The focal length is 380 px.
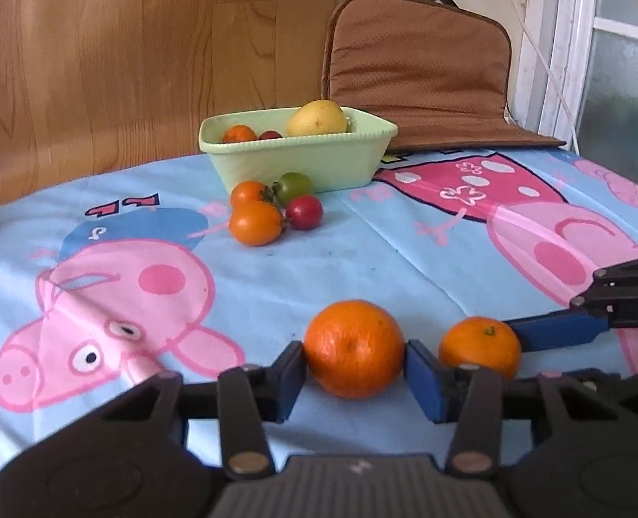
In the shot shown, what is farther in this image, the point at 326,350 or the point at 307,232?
the point at 307,232

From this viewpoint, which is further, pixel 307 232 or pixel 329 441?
pixel 307 232

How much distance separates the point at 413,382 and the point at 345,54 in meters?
0.49

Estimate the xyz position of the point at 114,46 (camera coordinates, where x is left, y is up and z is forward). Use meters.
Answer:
(0.266, 0.264, 0.372)

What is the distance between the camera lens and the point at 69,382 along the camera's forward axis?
15.3 cm

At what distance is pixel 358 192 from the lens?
32.2 cm

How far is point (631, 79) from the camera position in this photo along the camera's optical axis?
0.41 metres

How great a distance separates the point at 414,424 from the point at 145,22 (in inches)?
19.71

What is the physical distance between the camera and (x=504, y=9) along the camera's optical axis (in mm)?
537

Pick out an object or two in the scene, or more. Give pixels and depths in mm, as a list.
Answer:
- lemon (317, 117): 372 mm
- green bowl (299, 157): 290 mm
- brown cushion (421, 76): 539 mm

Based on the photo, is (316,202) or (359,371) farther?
(316,202)

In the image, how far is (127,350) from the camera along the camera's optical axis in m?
0.16

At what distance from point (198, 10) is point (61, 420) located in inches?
18.13

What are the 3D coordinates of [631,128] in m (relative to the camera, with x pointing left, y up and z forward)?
(-0.524, 0.229, 0.452)

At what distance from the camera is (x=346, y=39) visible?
475mm

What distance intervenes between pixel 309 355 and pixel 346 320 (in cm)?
2.0

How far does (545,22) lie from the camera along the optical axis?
52.9cm

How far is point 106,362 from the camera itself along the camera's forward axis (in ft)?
0.54
